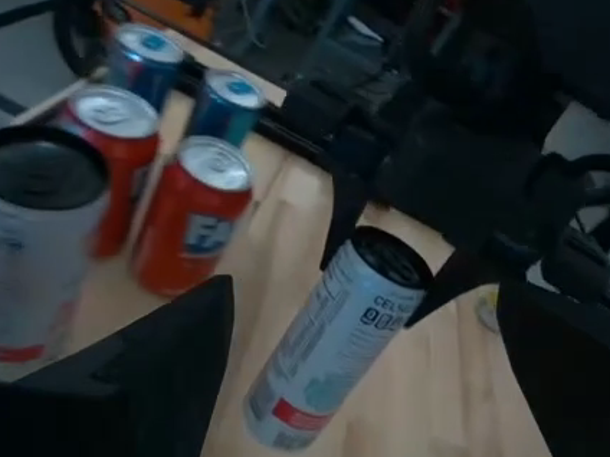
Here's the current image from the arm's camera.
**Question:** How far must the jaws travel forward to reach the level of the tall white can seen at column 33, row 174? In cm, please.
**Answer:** 10.0 centimeters more.

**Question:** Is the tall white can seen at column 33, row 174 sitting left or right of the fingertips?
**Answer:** Left, as far as I can tell.

